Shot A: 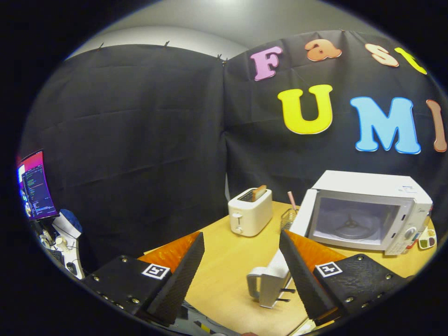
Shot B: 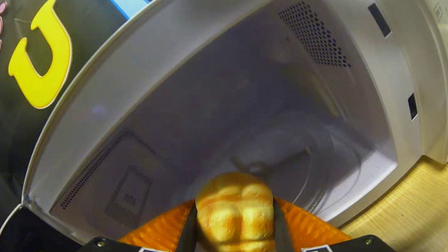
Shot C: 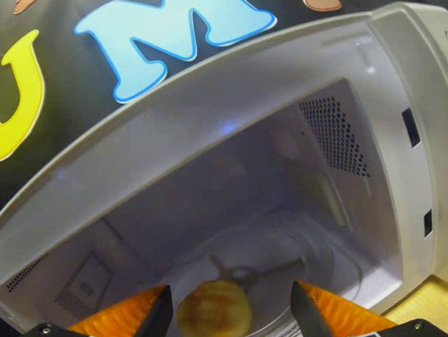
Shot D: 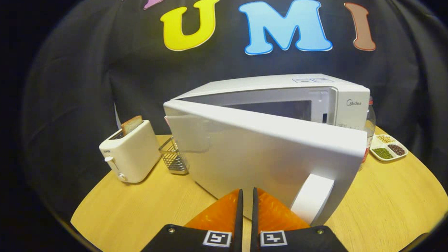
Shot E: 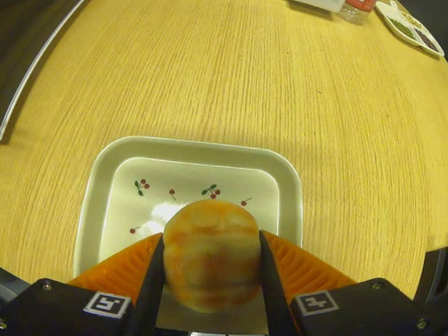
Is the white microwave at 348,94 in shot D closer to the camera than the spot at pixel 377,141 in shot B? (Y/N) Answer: N
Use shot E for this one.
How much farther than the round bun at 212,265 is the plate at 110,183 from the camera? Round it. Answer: Around 0.06 m
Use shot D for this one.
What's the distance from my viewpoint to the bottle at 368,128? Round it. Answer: Around 0.24 m
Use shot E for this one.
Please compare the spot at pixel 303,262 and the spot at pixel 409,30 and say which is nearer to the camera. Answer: The spot at pixel 303,262
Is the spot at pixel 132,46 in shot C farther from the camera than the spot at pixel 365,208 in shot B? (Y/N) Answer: Y
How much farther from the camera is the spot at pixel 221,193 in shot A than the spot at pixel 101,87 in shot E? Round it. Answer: 0.85 m
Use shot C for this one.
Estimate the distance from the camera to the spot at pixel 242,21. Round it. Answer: Around 0.40 m
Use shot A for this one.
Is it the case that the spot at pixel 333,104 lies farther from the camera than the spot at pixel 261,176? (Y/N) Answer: N
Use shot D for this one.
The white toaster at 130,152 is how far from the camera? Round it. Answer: Around 0.42 m
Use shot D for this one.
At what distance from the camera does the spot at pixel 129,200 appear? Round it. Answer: Around 0.35 m
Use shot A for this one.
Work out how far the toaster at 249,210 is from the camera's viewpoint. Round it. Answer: Around 0.50 m
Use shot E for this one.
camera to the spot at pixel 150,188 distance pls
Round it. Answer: Around 0.19 m
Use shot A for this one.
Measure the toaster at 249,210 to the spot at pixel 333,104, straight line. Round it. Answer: Around 0.70 m
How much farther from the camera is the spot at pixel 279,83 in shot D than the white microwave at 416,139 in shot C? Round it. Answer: 0.18 m
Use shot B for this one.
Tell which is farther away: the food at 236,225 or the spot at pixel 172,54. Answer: The food at 236,225
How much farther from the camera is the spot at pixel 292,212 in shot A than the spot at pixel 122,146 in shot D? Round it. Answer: 0.18 m
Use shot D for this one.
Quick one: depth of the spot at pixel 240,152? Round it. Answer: Around 0.17 m
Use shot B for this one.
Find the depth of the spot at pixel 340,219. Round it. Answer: Around 0.14 m
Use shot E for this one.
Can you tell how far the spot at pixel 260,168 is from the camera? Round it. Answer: Around 0.20 m
